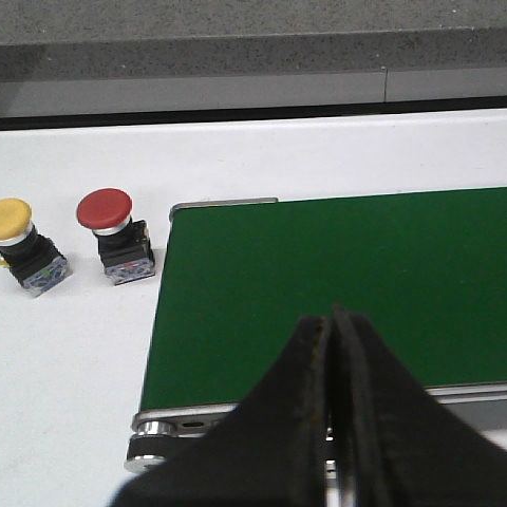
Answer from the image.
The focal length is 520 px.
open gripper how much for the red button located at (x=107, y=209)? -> 0.039m
